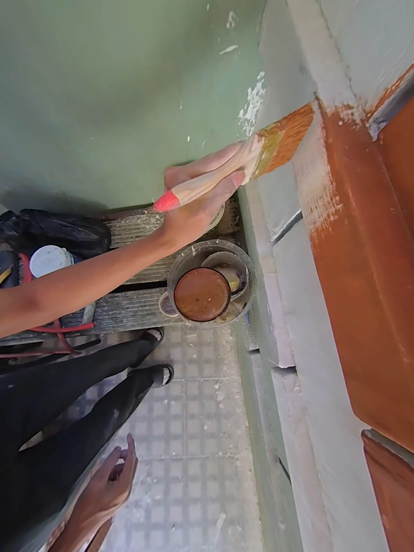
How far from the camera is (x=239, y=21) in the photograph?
292mm

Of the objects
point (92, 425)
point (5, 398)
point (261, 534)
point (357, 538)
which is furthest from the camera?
point (261, 534)

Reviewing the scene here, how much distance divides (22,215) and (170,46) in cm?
54.5

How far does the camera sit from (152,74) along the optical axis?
0.34 m

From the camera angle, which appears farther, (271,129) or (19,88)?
(19,88)

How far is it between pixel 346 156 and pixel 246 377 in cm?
114.8

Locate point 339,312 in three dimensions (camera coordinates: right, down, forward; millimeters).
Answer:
(146, 41, 205)

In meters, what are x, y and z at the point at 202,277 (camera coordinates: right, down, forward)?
(-0.013, 0.005, 0.528)

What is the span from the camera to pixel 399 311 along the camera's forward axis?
0.15 meters

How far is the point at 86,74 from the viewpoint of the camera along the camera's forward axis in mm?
358

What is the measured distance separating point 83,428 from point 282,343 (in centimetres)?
64.9

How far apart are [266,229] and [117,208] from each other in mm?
562

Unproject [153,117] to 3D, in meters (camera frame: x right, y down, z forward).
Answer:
(-0.121, -0.356, 0.418)

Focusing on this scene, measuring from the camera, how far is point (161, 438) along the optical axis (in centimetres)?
103.2

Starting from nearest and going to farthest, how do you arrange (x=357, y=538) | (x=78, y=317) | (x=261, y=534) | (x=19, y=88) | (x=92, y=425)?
(x=357, y=538)
(x=19, y=88)
(x=92, y=425)
(x=78, y=317)
(x=261, y=534)

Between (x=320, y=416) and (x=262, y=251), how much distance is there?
0.34 metres

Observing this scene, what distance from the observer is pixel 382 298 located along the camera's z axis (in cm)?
15.5

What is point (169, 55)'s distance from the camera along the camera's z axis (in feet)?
1.06

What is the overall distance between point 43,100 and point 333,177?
580mm

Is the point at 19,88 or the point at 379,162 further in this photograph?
the point at 19,88

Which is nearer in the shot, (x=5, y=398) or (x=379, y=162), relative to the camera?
(x=379, y=162)

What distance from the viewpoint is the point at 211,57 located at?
33.0 centimetres

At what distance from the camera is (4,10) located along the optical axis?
264 millimetres
